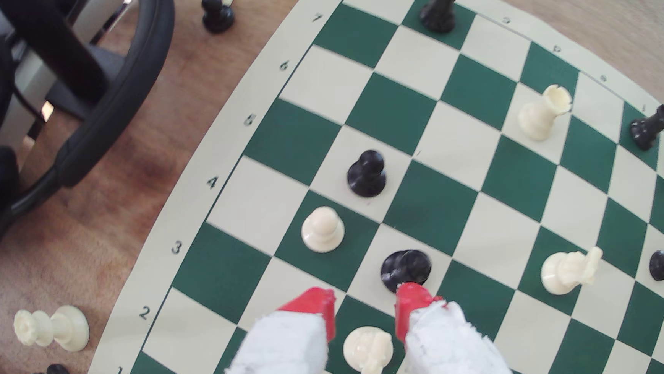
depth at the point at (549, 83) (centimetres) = 24.6
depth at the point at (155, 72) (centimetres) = 19.6
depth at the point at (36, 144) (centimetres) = 22.7
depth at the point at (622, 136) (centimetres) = 23.9
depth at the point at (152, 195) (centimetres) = 22.0
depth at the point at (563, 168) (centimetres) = 23.1
